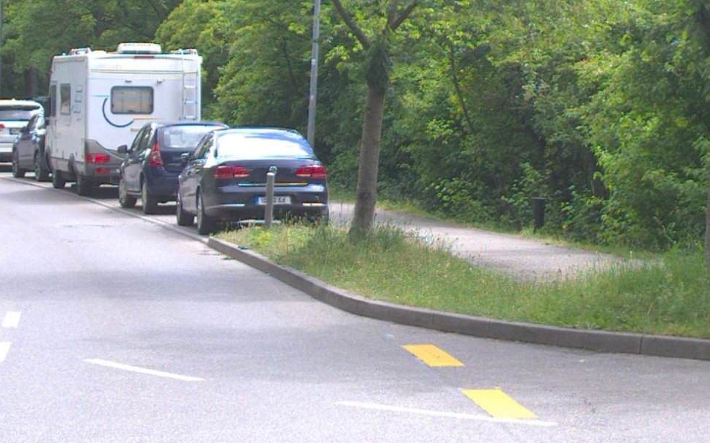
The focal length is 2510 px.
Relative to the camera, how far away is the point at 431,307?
20.2 metres

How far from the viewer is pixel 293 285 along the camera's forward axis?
24.8 m

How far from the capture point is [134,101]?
47310 millimetres

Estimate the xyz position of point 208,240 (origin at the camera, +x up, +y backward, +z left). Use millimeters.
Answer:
(-251, -33553, 1950)

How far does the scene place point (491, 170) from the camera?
43175 mm

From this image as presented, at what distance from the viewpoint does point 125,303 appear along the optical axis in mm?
22373

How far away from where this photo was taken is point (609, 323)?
60.8ft

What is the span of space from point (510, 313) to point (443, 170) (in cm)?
2568

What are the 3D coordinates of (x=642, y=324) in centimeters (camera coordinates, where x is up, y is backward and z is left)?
(-74, -1841, -210)

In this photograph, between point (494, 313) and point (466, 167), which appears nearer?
point (494, 313)

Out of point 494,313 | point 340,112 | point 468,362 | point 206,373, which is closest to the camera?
point 206,373

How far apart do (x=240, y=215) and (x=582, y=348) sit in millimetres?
16340

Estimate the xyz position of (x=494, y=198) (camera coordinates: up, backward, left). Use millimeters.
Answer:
(378, -41740, -2324)

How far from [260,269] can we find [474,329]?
27.1ft

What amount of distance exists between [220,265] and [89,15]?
150ft

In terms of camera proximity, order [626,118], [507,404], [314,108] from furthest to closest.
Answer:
[314,108] > [626,118] > [507,404]

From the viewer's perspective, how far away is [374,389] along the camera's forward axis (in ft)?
50.9

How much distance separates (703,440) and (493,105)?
2730 cm

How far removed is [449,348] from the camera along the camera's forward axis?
18.2 m

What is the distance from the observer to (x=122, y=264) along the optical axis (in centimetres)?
2836

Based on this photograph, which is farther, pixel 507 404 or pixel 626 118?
pixel 626 118

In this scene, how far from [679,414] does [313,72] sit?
137 ft

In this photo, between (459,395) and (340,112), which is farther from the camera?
(340,112)
